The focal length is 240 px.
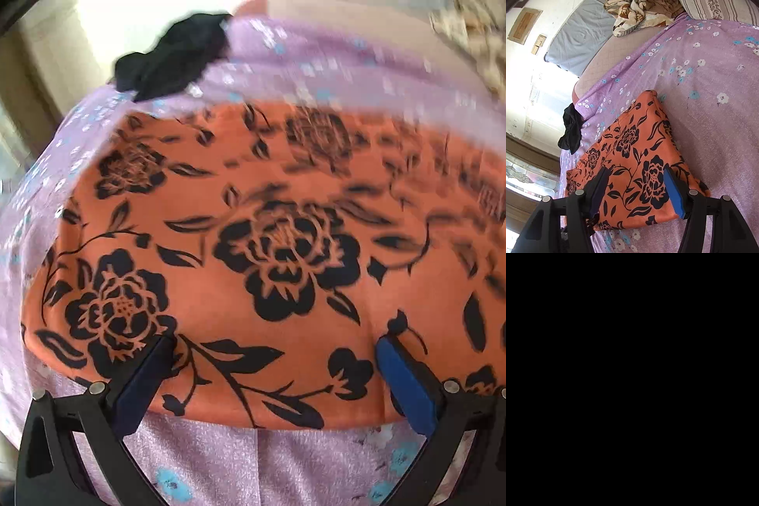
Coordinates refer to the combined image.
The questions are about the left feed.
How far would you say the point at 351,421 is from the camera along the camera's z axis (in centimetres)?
8.6

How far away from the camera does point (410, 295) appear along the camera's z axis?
4.48 inches

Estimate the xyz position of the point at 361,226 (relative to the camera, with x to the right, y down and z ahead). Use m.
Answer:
(0.068, -0.017, 0.140)

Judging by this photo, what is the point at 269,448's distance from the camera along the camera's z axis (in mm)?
95

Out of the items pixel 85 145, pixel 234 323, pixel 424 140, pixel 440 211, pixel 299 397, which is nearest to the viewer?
pixel 299 397

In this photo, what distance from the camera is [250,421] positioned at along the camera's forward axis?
3.60 inches

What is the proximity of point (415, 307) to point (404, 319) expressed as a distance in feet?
0.037

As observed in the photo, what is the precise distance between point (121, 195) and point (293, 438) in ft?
0.678

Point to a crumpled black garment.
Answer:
[172,58]

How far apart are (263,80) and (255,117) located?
0.202 m

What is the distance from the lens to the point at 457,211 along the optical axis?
13.8cm

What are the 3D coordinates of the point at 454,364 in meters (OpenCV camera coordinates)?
(0.112, 0.061, 0.087)

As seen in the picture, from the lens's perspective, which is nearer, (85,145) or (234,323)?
(234,323)

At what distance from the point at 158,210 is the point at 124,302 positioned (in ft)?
0.227

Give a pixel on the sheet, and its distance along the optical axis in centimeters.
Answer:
(216, 459), 9.4 centimeters

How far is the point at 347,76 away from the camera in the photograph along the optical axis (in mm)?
333

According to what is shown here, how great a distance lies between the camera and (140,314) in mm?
122

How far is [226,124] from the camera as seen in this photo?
216 millimetres

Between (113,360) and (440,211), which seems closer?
(113,360)
